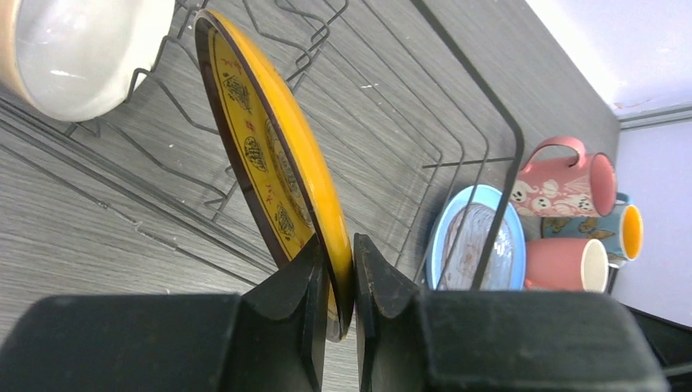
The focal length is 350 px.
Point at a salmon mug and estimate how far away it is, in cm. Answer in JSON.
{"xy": [565, 187], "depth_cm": 46.3}
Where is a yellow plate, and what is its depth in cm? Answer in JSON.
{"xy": [277, 204], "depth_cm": 20.0}
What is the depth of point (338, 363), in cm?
35.9
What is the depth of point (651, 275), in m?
0.70
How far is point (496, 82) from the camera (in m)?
0.54
